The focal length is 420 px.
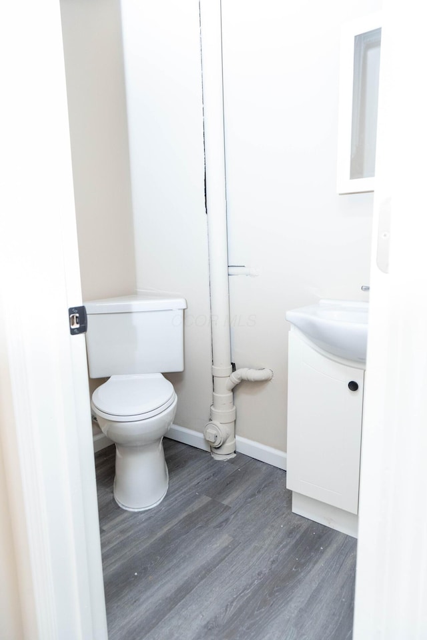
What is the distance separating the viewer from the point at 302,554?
148 cm

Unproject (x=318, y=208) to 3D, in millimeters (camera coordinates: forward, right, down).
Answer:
(1704, 424, -451)

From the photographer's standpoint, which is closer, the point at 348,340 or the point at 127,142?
the point at 348,340

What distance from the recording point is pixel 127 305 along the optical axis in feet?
6.39

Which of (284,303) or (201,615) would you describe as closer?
(201,615)

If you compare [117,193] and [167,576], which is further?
[117,193]

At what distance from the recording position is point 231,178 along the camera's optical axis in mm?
1957

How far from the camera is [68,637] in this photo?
86 cm

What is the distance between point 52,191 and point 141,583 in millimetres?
1257

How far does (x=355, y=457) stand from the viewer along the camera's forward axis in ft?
4.81

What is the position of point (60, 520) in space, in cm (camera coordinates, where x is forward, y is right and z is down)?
(82, -30, 39)

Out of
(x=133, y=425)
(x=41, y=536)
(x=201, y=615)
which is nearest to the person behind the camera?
(x=41, y=536)

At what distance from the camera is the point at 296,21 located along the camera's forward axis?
5.38ft

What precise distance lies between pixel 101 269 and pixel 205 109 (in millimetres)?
927

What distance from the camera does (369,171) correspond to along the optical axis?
4.71 ft

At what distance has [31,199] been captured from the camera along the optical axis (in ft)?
2.37

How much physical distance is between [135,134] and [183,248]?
665 mm

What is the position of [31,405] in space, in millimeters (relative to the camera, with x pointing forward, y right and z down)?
(763, -330, 154)

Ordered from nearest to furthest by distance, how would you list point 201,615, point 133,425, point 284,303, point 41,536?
point 41,536 < point 201,615 < point 133,425 < point 284,303

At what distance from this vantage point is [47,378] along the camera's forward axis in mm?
774

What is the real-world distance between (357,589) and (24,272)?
27.4 inches

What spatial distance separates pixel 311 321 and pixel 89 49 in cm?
170

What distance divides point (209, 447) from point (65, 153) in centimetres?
176
